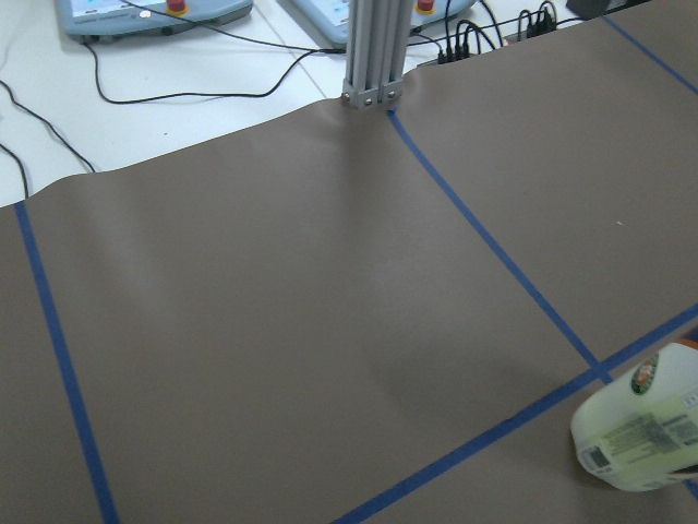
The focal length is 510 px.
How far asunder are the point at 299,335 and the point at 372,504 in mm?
147

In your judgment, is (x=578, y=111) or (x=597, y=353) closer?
(x=597, y=353)

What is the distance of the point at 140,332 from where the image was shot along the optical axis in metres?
0.435

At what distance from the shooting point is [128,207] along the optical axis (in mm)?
502

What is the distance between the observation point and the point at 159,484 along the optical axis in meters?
0.374

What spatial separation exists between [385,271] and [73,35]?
2.152 ft

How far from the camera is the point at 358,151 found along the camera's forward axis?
55.9cm

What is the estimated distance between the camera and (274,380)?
419 millimetres

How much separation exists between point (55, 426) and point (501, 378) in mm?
361

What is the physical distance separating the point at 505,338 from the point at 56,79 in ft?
2.366

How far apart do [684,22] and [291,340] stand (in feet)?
2.449

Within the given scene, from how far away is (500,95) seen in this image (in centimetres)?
62.2

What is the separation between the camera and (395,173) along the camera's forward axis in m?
0.546

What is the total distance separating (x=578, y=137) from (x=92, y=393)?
569 millimetres

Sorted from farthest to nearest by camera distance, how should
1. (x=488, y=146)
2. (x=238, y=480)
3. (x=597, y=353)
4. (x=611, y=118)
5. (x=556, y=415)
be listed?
(x=611, y=118)
(x=488, y=146)
(x=597, y=353)
(x=556, y=415)
(x=238, y=480)

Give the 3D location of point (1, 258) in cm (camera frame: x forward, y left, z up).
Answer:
(46.4, 32.0, 0.5)

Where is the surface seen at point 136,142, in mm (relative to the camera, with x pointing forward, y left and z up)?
(684, 287, 164)

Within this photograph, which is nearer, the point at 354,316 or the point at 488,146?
the point at 354,316

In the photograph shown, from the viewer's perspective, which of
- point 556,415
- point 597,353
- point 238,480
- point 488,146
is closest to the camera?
point 238,480

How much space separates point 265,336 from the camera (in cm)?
43.9

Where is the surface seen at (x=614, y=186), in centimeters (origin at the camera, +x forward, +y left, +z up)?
(55.5, -29.1, 8.6)

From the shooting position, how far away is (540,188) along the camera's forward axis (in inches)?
21.51

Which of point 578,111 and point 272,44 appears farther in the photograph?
point 272,44
